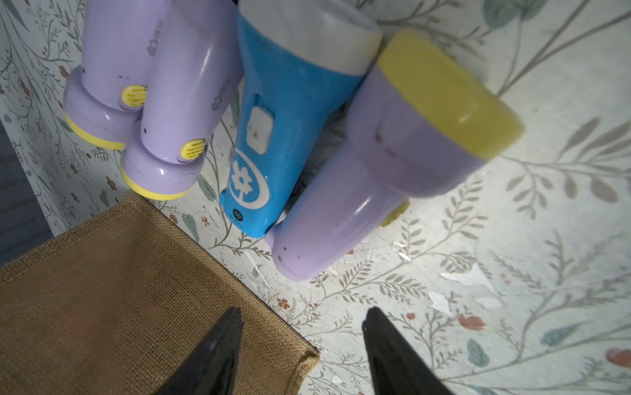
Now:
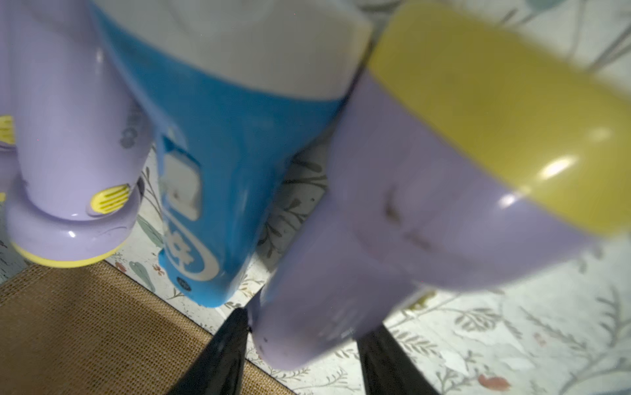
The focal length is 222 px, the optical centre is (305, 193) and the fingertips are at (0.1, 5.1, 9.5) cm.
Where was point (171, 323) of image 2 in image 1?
[209, 269]
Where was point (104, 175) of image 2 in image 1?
[195, 129]
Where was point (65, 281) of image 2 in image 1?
[132, 225]
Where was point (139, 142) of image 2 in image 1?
[221, 107]
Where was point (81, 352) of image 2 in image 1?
[144, 277]
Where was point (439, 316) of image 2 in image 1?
[428, 260]
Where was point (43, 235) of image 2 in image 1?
[147, 169]
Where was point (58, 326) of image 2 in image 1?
[128, 256]
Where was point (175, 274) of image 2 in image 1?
[232, 206]
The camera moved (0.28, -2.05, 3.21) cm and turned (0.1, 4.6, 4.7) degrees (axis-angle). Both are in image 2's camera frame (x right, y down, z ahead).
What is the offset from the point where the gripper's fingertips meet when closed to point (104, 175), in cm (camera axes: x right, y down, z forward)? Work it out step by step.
In image 1: (195, 129)
Lens distortion: small
Corrected for the turn = (195, 129) rotated by (-0.1, -4.6, -4.7) degrees = (167, 137)
Parallax in x = 167 - 104 = 63 px
Pixels from centre = 167 - 305 = -138 px
Depth = (focal length * move right - pixels from centre * move ahead) / parallax = (222 * 0.28 - (-138) * 3.21) / 63 = (62.16 - (-442.98)) / 63 = 505.14 / 63 = 8.0 cm
Right of the camera = (x - centre x) * depth / focal length = (104 - 305) * 8.0 / 222 = -7.2 cm
Down from the camera = (y - centre y) * depth / focal length = (175 - 193) * 8.0 / 222 = -0.6 cm
Offset = (right, down, depth) - fingertips = (-7.2, -0.6, 8.0) - (0.1, 5.1, 9.5) = (-7.3, -5.7, -1.5) cm
Would the fingertips close on that exact spot? no
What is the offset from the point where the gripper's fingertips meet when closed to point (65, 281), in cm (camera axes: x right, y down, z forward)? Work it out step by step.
In image 1: (132, 225)
Lens distortion: small
Corrected for the turn = (132, 225) rotated by (-0.1, -4.6, -4.7) degrees = (105, 243)
Parallax in x = 105 - 65 = 40 px
Pixels from centre = 105 - 305 = -200 px
Depth = (focal length * move right - pixels from centre * move ahead) / parallax = (222 * 0.28 - (-200) * 3.21) / 40 = (62.16 - (-642)) / 40 = 704.16 / 40 = 17.6 cm
Right of the camera ≈ -19.1 cm
Down from the camera ≈ 6.6 cm
Offset = (right, down, depth) - fingertips = (-19.1, 6.6, 17.6) - (0.1, 5.1, 9.5) = (-19.2, 1.5, 8.1) cm
Would the fingertips close on that exact spot? no
